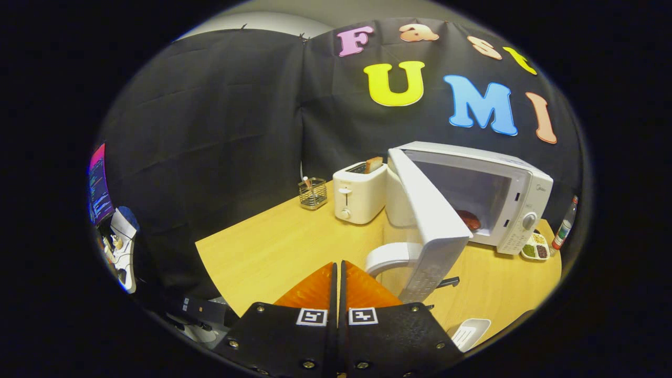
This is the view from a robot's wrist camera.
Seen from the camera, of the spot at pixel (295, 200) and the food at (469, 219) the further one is the spot at pixel (295, 200).
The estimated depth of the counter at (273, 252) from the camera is 381 mm.
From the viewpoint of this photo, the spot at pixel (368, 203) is 469 mm away.
